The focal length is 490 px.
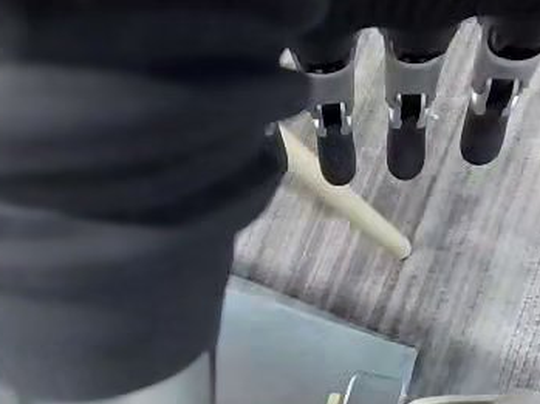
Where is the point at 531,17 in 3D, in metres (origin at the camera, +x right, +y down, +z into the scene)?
(0.051, -0.036, 0.094)

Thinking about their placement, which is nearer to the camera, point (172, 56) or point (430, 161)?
point (172, 56)

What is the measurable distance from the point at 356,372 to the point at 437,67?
294 mm

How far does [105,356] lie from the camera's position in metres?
0.066

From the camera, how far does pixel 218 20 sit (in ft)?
0.174

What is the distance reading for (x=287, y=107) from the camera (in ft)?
0.216

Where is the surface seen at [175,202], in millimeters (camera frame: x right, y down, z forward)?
(-11, 0, 60)

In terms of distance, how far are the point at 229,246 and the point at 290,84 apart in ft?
0.077

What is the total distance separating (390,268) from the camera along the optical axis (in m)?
0.548

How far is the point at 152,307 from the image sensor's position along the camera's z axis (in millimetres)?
65

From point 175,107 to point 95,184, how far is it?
1.2 cm

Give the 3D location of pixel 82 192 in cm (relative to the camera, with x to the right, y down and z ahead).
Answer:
(-2.0, -0.1, 5.6)

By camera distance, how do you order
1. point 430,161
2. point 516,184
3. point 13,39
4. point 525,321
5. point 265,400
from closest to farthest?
point 13,39 < point 265,400 < point 525,321 < point 516,184 < point 430,161

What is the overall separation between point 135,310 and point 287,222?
2.011 feet

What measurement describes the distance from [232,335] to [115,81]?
0.790 feet

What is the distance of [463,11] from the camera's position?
8.5cm

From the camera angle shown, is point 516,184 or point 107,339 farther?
point 516,184

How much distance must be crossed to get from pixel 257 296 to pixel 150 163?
0.787ft

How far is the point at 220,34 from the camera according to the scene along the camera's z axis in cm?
5.4

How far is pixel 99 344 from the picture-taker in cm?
6.5

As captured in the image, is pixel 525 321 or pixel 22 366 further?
pixel 525 321

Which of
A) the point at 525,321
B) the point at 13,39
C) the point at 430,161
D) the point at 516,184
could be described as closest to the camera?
the point at 13,39

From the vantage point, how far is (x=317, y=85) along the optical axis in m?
0.148
